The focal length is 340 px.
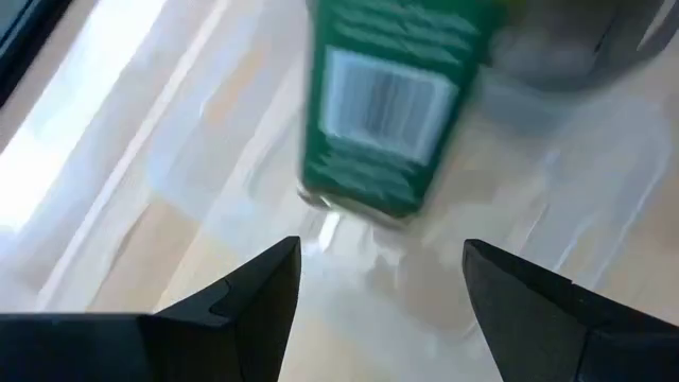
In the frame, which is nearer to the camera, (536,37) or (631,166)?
(631,166)

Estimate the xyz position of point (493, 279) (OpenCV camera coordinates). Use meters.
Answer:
(0.038, 0.021, 0.085)

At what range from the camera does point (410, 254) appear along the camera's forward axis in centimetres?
21.6

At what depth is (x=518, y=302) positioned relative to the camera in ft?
0.249

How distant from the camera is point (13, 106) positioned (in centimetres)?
30.7

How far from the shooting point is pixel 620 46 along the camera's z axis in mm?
218

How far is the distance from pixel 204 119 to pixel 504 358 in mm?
256

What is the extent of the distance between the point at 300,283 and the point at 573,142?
19.4 cm

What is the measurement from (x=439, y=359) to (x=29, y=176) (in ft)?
1.152

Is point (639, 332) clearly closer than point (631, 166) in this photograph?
Yes

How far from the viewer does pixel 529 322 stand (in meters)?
0.072

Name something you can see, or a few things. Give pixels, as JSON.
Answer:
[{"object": "barcode", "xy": [387, 106]}]

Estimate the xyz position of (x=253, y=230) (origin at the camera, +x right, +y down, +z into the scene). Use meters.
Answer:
(-0.062, 0.025, 0.239)

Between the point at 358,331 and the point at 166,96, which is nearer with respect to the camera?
the point at 358,331

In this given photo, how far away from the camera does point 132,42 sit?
0.981ft

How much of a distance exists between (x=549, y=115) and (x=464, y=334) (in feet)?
0.483

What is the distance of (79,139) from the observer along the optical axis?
0.938 feet

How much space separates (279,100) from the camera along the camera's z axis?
0.258 meters
